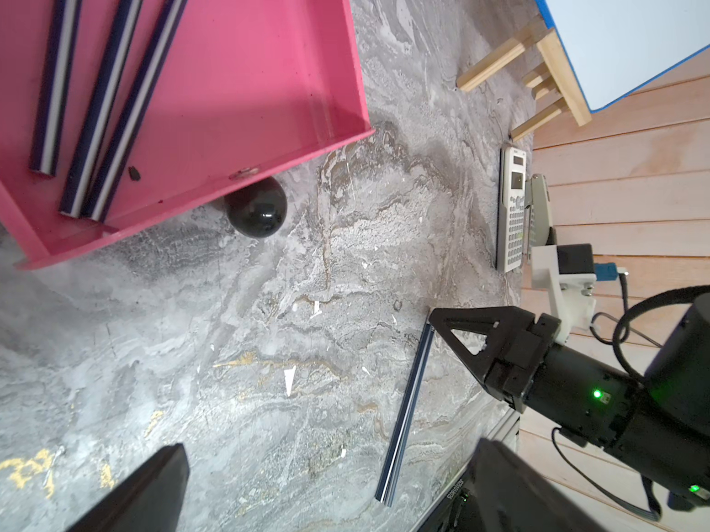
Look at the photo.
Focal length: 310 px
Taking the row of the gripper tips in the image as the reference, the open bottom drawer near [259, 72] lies above it.
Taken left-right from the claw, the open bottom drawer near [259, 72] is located 37 millimeters left.
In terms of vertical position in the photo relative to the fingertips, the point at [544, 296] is further up.
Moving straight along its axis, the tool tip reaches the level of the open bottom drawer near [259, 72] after 127 millimeters.
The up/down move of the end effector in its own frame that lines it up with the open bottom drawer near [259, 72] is 107 millimeters up.
